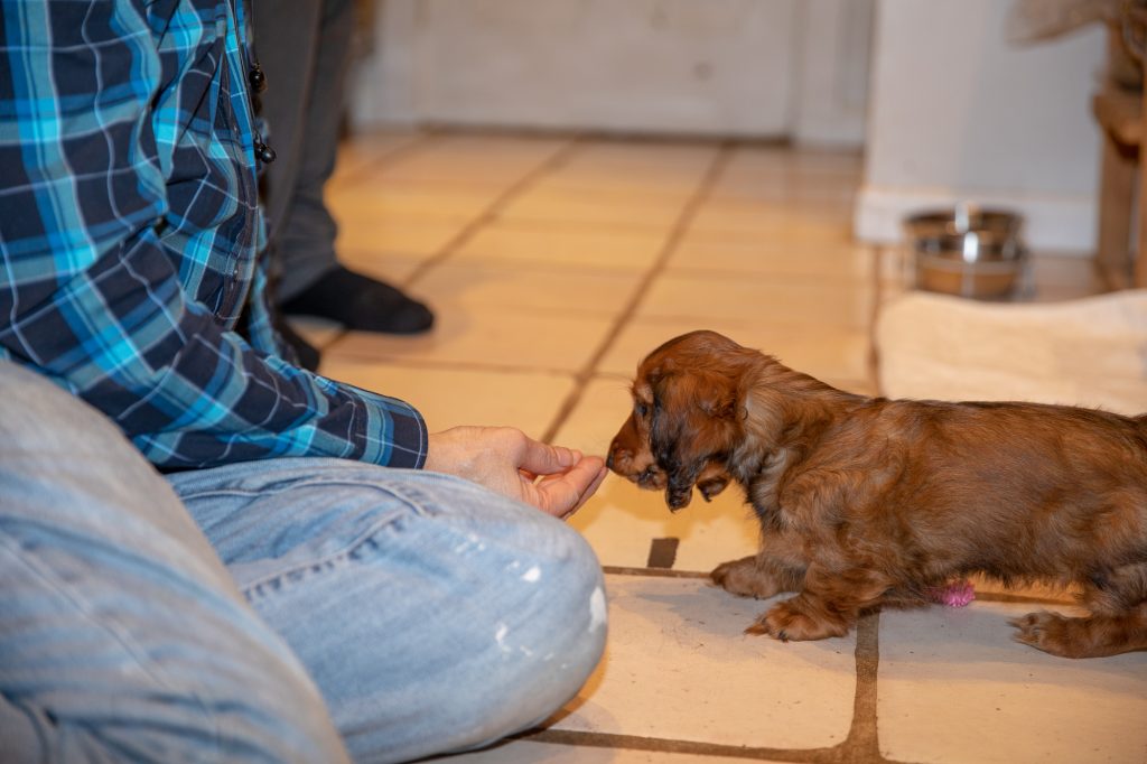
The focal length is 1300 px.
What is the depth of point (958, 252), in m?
3.506
